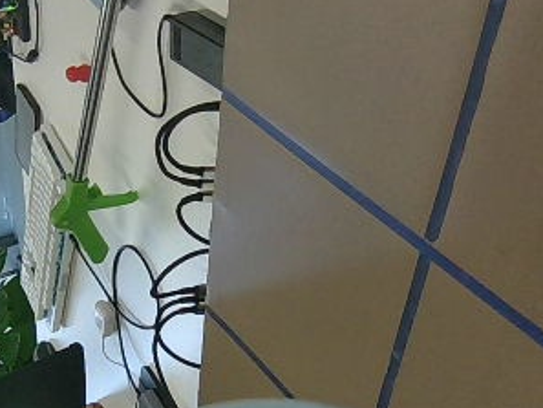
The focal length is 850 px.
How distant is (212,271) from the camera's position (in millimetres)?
817

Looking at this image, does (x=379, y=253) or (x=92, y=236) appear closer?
(x=379, y=253)

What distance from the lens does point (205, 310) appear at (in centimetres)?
86.2

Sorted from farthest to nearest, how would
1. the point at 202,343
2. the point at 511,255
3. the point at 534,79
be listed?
the point at 202,343, the point at 511,255, the point at 534,79

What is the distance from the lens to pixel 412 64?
53.2 cm

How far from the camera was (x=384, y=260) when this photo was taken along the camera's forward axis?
0.604 meters

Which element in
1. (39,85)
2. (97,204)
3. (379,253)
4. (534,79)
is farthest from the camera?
(39,85)

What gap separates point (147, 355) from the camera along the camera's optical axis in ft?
3.913

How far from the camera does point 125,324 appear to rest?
124.1 cm

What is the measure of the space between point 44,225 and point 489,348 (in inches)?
36.41

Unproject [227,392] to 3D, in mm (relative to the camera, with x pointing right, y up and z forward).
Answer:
(-45, -194, 866)

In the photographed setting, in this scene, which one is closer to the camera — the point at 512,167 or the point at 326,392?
the point at 512,167

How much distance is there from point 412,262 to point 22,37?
0.841m

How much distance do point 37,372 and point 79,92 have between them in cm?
37.8

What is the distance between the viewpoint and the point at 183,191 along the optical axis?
96.9 centimetres

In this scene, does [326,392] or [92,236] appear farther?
[92,236]

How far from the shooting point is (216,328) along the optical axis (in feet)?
2.768

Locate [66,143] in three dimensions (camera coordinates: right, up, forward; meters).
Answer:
(-0.297, 0.088, 1.221)

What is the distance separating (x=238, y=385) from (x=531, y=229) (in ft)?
1.391

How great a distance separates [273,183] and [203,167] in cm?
18.0

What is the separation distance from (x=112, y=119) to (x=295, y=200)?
0.475 meters

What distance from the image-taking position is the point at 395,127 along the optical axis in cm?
55.9

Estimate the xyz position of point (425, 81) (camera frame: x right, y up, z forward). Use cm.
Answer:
(9.0, 7.2, 52.8)
